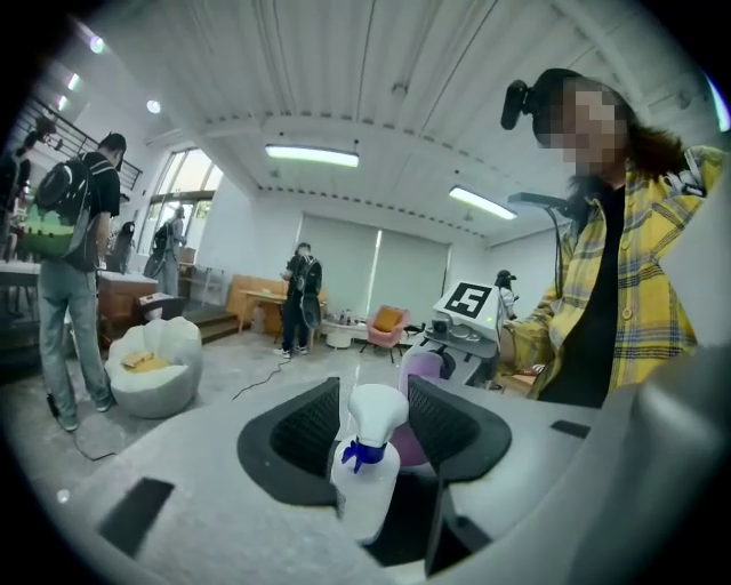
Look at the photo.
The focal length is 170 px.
what depth is the point at (x=305, y=205) at
I need it in meters. Return JSON. Answer: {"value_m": 3.35}
what depth is the point at (x=272, y=158) at
I need it in meters. Return JSON. Answer: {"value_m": 2.16}
what depth is the point at (x=380, y=262) at
I need it in meters. Return JSON. Answer: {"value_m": 3.79}
what depth is the point at (x=259, y=375) at
I need it in meters. Return JSON. Answer: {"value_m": 1.62}
